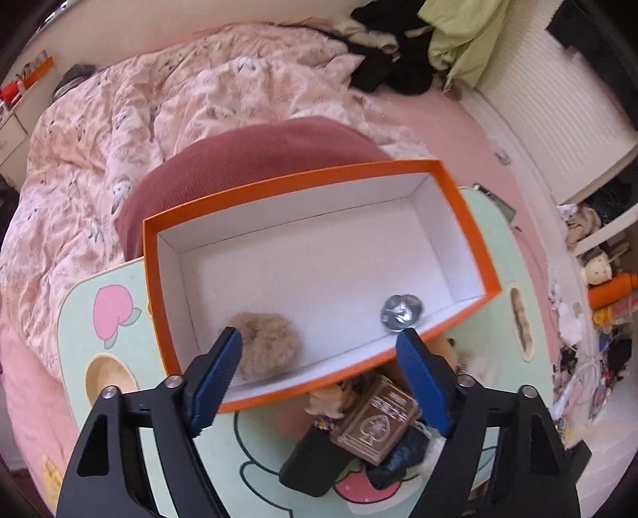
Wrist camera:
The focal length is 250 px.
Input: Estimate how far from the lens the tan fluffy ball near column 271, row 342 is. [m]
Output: 0.161m
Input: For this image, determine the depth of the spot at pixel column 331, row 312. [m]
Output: 0.190m
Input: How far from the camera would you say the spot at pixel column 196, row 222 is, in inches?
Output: 6.3in
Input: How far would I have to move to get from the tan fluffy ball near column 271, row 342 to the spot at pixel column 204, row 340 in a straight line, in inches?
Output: 2.2in
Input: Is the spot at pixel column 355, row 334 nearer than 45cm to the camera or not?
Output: Yes
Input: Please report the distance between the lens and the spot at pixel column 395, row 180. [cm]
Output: 19.7cm
